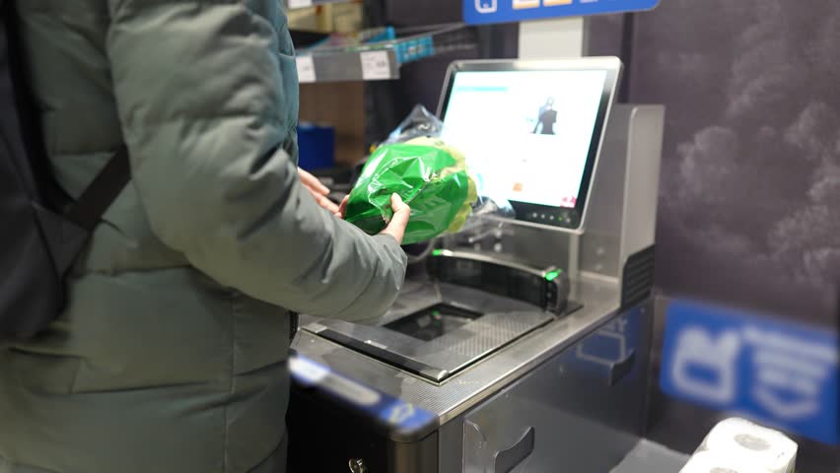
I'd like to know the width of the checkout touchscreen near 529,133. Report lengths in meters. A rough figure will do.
approximately 0.3m

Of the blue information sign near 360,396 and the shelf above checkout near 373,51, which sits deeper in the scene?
the shelf above checkout

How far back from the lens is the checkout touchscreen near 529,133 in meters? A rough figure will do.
approximately 1.6m

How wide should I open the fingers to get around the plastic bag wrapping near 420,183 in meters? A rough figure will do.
approximately 0.2m

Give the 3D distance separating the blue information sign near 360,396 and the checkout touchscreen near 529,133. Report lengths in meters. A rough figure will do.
approximately 0.6m

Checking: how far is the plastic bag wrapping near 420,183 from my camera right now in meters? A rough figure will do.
approximately 1.4m

